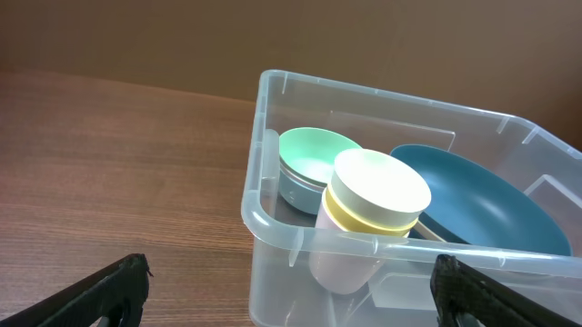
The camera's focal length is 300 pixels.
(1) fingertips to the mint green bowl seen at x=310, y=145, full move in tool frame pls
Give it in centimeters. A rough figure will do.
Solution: right: 3, down: 8, forward: 30
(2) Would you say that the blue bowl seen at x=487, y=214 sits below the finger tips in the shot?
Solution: No
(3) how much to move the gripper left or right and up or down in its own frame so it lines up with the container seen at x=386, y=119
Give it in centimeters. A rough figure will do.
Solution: right: 13, down: 5
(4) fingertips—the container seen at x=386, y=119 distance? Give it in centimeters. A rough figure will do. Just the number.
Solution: 35
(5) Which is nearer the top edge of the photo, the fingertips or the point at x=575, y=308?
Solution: The fingertips
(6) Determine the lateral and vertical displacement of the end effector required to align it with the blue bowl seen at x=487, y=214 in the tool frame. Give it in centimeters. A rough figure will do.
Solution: right: 26, down: 16
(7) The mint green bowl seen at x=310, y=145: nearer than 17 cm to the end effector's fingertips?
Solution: No
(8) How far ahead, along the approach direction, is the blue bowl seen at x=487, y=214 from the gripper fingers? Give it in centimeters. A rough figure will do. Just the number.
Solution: 25
